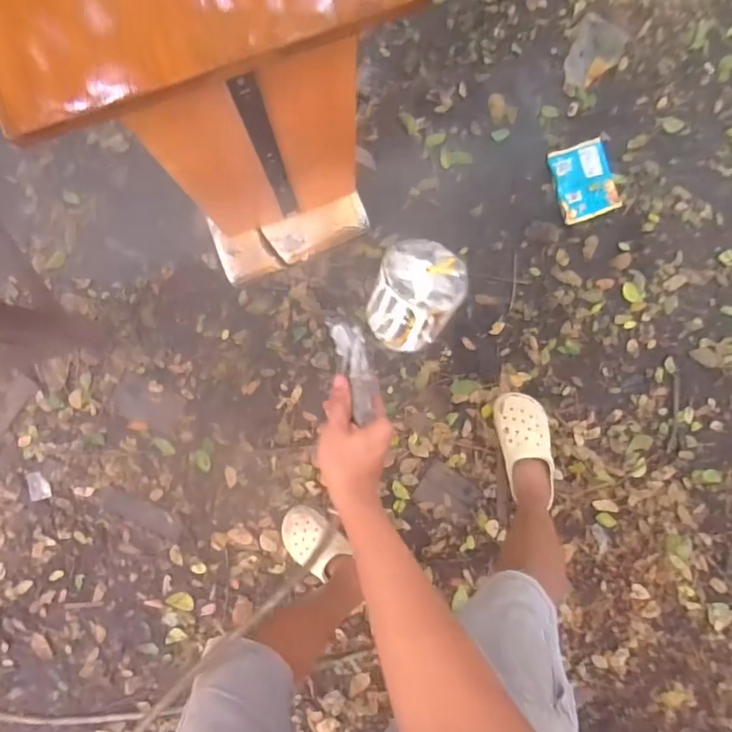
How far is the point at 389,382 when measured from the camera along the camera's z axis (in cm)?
113.7

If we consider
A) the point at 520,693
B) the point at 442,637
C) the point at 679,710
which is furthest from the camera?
the point at 679,710

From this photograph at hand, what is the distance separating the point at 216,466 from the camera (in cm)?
110.8

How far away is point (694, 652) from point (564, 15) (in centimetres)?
139.0

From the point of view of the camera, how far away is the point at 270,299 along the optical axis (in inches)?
44.70

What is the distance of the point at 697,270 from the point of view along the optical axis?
1107mm

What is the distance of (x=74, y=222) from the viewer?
1131 mm

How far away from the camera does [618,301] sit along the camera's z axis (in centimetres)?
111.6

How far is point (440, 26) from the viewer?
109.9cm

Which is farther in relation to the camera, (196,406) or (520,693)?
(196,406)

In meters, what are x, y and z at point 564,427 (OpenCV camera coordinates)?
(0.438, 0.136, 1.113)

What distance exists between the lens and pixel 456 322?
113.2 cm

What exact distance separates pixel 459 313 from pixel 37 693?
4.071 ft

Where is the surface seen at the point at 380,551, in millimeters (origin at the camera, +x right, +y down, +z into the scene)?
(12, 166, 448)

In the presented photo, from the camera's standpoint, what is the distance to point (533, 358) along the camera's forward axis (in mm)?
1129

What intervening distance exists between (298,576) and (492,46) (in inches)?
48.90

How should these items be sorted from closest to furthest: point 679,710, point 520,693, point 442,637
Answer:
point 442,637 → point 520,693 → point 679,710

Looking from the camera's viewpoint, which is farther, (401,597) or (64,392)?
(64,392)

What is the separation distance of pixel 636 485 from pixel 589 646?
13.88 inches

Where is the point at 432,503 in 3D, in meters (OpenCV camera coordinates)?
(0.148, 0.304, 1.113)

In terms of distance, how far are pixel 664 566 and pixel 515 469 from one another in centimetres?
39.4

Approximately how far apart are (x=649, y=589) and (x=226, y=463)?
95.2 centimetres
